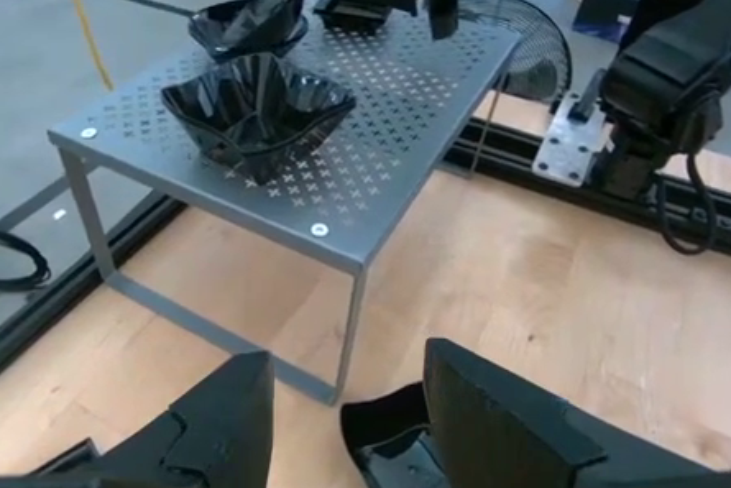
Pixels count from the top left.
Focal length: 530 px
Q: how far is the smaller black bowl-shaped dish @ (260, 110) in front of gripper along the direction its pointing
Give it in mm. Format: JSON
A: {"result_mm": 269}
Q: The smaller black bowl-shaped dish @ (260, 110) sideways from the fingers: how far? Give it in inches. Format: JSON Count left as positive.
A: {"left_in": 1.3}
